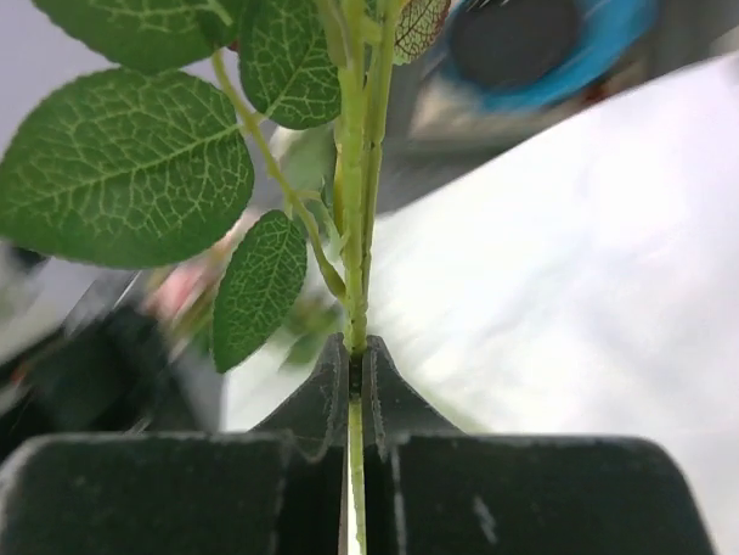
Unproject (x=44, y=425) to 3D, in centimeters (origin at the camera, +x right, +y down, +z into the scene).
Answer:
(-15.3, 6.9, 21.9)

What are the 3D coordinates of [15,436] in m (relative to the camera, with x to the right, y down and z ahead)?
(-0.160, 0.072, 0.210)

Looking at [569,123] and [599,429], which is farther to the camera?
[569,123]

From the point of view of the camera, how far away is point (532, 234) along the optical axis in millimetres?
451

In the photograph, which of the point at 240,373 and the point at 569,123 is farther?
the point at 240,373

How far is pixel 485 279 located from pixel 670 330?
0.514ft

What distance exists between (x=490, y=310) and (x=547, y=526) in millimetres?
426

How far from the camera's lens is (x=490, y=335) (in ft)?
1.429

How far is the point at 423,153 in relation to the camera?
503 millimetres

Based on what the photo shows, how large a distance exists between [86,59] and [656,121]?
63.3 cm

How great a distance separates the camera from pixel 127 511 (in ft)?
0.102

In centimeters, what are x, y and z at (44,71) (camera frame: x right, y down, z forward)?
(-38.8, -24.6, 55.9)

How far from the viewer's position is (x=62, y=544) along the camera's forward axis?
0.098 feet

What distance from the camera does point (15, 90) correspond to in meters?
0.549

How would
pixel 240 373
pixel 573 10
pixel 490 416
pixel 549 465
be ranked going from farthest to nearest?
pixel 240 373 → pixel 573 10 → pixel 490 416 → pixel 549 465

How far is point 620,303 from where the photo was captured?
1.297 feet

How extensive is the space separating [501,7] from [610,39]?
12.2cm

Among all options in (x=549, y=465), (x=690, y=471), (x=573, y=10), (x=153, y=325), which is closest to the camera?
(x=549, y=465)

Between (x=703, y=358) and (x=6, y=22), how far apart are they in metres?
0.750

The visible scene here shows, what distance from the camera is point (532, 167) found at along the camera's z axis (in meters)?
0.443

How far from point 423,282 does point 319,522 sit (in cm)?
43.4

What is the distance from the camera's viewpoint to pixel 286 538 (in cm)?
3.7

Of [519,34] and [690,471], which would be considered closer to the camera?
[690,471]
